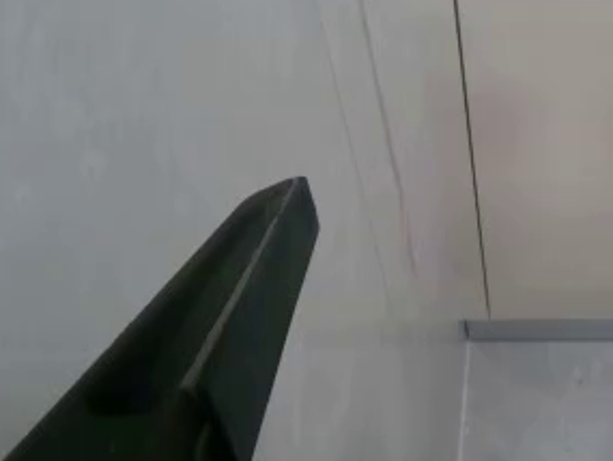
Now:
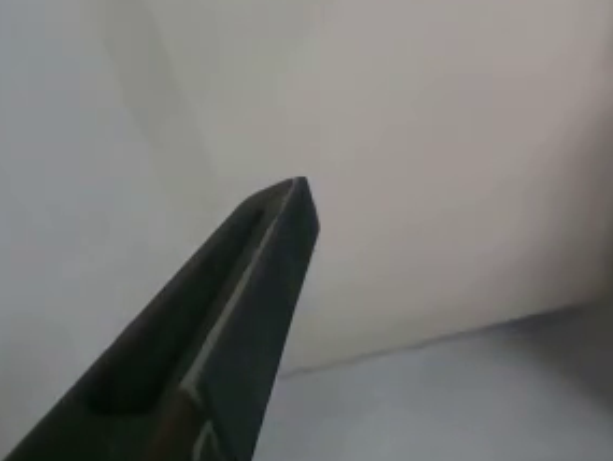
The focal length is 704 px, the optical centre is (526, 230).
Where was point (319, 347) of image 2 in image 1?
[522, 314]
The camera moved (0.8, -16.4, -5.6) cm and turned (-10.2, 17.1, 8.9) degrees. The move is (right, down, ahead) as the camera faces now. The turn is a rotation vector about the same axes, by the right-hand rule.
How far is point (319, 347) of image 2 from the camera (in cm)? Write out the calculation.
In image 1: (522, 314)
Lens distortion: small
Without the rotation = (522, 314) rotated by (10.2, -17.1, -8.9) degrees = (310, 205)
Parallax in y = 205 - 347 = -142 px
Pixels from centre = 205 - 230 = -25 px
Depth = (focal length * move down - pixels from centre * move ahead) / parallax = (704 * (-16.4) - (-25) * (-5.6)) / (-142) = (-11545.6 - 140) / (-142) = -11685.6 / (-142) = 82.3 cm
